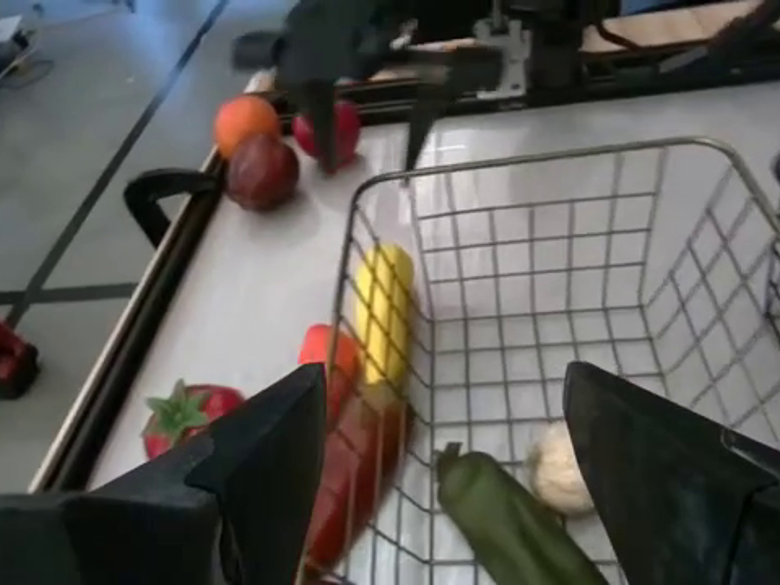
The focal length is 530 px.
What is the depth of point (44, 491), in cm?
35.7
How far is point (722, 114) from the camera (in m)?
0.50
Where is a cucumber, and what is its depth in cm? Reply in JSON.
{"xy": [524, 545], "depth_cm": 26.3}
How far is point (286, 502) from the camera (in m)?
0.08
